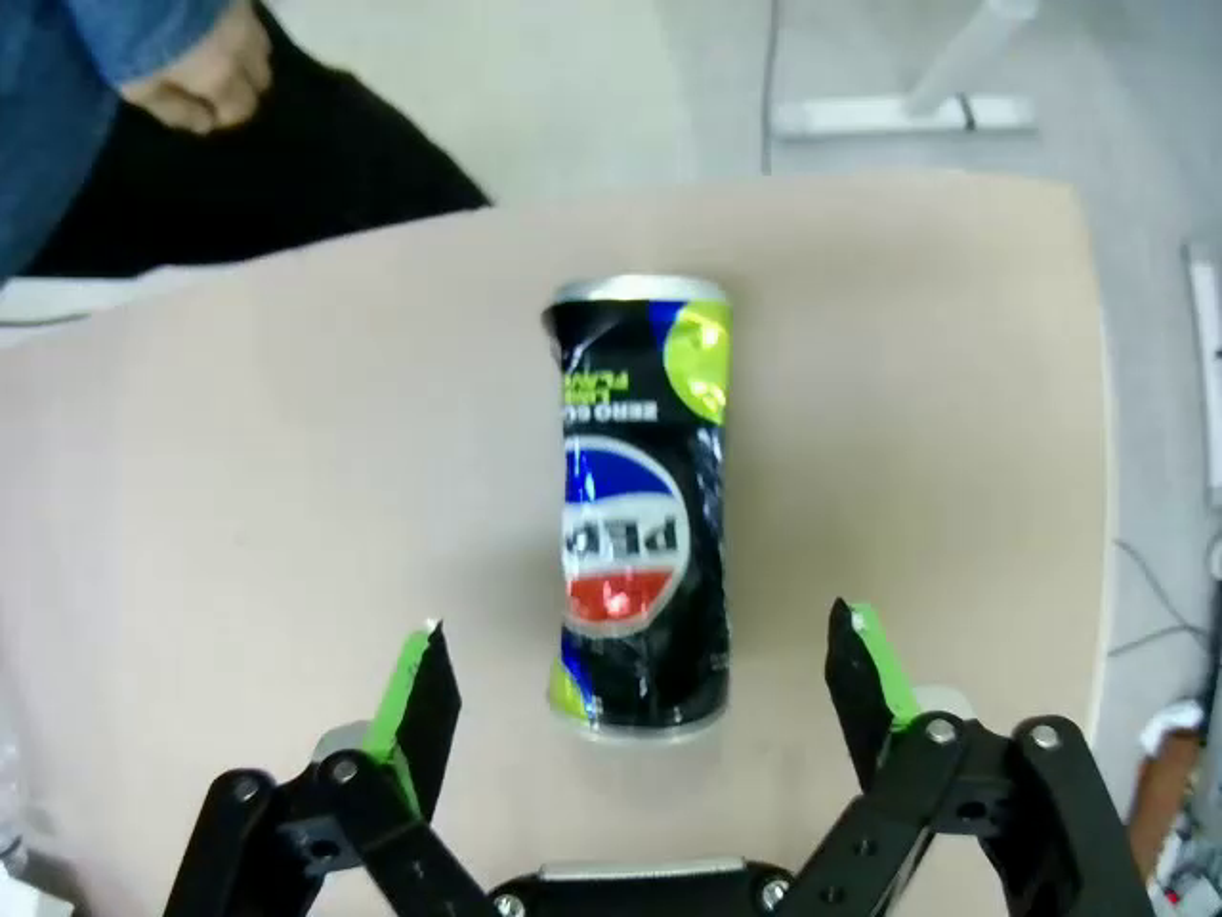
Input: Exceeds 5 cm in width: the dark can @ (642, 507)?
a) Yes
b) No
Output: b
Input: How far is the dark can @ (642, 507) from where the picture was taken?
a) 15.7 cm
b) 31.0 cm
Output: a
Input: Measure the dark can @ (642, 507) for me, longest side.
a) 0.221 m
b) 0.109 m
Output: b
